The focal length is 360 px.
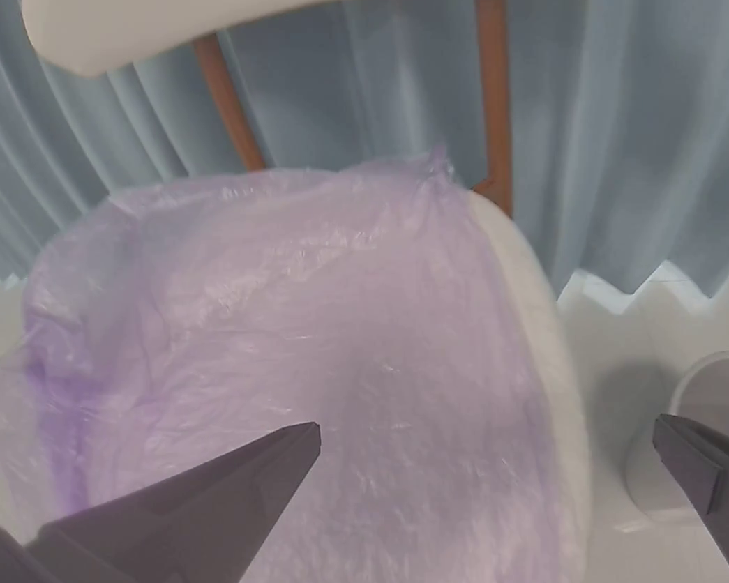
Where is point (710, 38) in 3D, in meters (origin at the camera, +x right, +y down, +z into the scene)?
(0.372, -0.290, 0.219)

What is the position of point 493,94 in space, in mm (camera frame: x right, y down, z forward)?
(112, -185, 292)

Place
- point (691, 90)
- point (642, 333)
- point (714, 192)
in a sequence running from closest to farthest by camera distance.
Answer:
point (691, 90) < point (714, 192) < point (642, 333)

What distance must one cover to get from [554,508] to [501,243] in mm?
192

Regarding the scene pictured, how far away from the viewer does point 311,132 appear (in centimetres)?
46.5

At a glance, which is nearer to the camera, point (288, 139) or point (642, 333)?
point (288, 139)

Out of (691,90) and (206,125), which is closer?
(691,90)

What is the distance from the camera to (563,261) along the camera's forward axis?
53.5 centimetres

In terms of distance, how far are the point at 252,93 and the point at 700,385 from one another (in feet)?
2.30

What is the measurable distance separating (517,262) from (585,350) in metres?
0.49

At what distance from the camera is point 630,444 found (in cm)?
48.9

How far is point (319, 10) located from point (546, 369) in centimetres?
43.0

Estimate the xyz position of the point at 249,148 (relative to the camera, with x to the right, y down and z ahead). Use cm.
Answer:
(-14.2, -16.2, 41.7)

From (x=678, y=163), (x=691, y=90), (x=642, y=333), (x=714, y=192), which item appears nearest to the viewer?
(x=691, y=90)

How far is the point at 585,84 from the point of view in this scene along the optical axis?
30.3 centimetres

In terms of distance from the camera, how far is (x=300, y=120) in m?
0.45

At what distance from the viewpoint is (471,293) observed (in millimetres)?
249

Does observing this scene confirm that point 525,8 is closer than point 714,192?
Yes

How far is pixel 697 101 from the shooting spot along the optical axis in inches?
10.97

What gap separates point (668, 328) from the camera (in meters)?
0.57

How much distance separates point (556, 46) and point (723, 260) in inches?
21.43

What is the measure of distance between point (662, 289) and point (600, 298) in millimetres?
157

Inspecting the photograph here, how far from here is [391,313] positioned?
0.27 m
